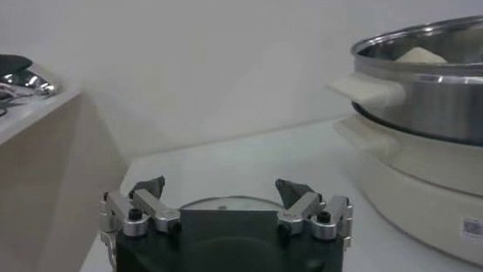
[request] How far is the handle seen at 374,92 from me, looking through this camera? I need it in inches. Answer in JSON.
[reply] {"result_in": 11.5}
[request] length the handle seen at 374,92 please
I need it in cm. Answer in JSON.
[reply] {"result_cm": 7.9}
